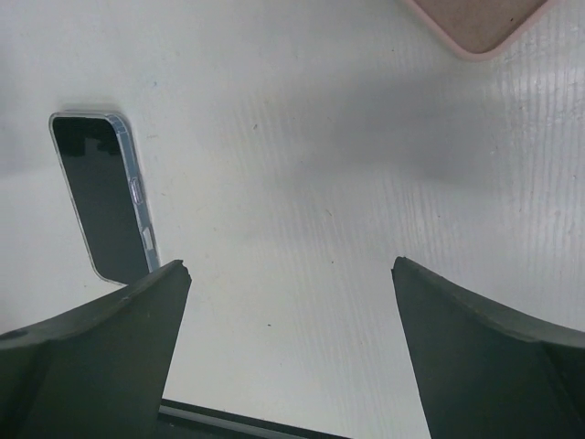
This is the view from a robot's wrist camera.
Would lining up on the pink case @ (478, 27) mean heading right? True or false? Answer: True.
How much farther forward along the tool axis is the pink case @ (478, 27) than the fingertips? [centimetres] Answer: 8.5 cm.
